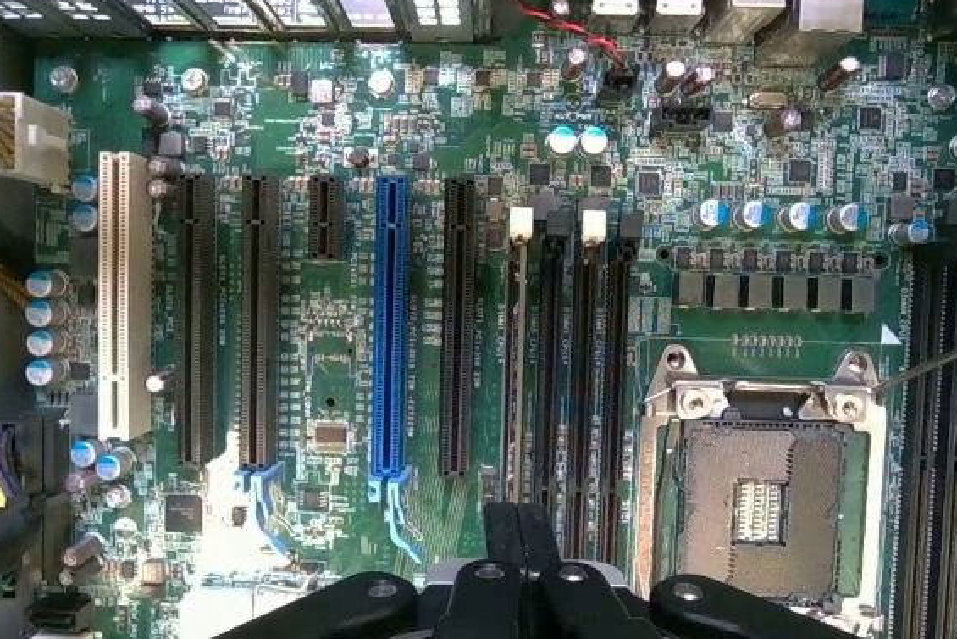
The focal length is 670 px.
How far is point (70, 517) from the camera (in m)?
0.213
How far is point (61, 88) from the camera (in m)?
0.207
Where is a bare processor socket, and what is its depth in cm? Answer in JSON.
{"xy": [763, 502], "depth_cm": 20.6}
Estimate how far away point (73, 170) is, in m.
0.209
